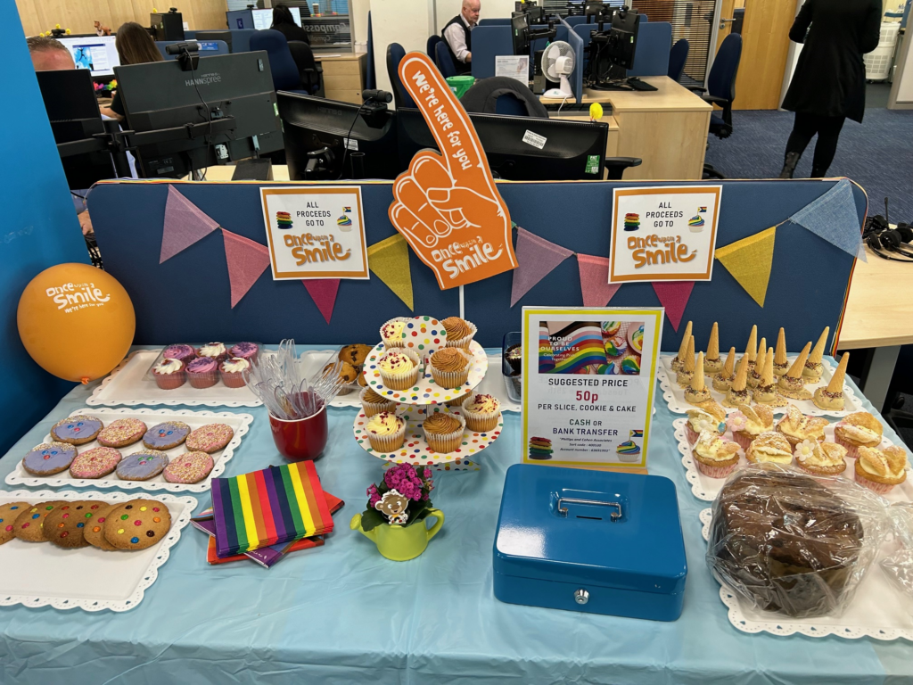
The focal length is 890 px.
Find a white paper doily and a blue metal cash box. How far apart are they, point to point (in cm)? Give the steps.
White paper doily: pixel (173, 453), depth ≈ 156.0 cm
Blue metal cash box: pixel (591, 542), depth ≈ 124.5 cm
Offset in the image plane ≈ 69.4 cm
Depth offset = 156.0 − 124.5 = 31.5 cm
Total distance = √(offset in the image plane² + depth offset²) = √(69.4² + 31.5²) = 76.2 cm
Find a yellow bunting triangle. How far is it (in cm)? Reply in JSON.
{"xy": [751, 262], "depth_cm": 168.4}
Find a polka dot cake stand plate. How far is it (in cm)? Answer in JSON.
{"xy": [420, 446], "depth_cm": 146.1}
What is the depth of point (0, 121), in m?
1.631
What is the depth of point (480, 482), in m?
1.481
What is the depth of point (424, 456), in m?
1.431
